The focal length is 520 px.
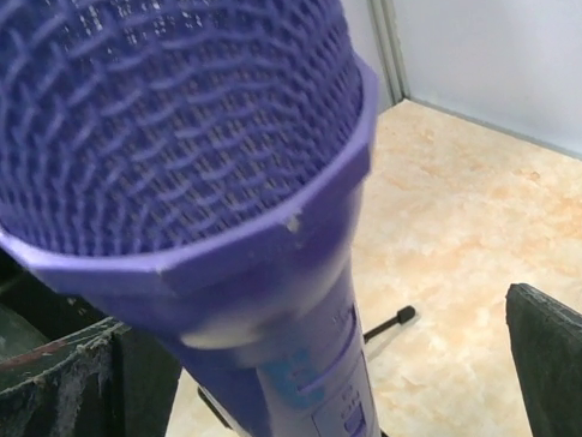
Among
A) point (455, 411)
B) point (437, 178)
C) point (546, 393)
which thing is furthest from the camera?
point (437, 178)

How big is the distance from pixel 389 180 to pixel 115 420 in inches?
27.66

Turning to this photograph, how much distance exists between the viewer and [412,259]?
2.076 ft

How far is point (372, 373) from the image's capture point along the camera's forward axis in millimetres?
526

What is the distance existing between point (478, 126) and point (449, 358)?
1.468 feet

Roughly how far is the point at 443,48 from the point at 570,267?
0.457 metres

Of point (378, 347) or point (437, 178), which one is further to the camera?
point (437, 178)

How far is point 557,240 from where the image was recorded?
1.888 ft

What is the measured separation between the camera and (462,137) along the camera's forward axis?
2.635ft

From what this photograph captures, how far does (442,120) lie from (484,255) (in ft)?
1.111

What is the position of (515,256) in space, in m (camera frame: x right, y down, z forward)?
(0.263, 0.044, 0.578)

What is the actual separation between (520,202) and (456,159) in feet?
0.473

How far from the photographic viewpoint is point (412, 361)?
0.520 meters

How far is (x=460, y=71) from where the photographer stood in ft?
2.746

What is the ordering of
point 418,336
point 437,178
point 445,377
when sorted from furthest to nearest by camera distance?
point 437,178, point 418,336, point 445,377

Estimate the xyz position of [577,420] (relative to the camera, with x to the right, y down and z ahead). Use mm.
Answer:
(57, 40, 95)

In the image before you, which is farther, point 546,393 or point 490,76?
point 490,76

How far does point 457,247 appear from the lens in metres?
0.621

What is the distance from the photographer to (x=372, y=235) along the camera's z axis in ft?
2.270

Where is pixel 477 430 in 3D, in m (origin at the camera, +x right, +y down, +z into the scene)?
(0.165, 0.189, 0.441)

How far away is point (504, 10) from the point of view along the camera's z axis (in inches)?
27.29

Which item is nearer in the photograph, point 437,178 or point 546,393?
point 546,393

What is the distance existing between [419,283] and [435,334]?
0.257ft
